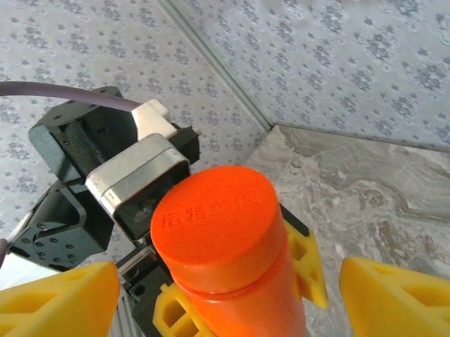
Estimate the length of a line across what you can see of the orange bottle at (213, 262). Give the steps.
Physical size ≈ 4.2 cm
Opposite edges: (170, 272), (287, 245)
Size in pixels = √((287 − 170)² + (272 − 245)²) = 120 px
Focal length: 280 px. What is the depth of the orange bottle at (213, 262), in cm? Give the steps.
Depth = focal length × physical size ÷ size in pixels = 280 × 4.2 ÷ 120 = 9.8 cm
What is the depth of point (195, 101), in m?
0.83
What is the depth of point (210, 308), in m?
0.10
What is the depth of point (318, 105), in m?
0.67
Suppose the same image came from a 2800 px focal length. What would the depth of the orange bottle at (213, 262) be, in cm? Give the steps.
Depth = focal length × physical size ÷ size in pixels = 2800 × 4.2 ÷ 120 = 98.0 cm
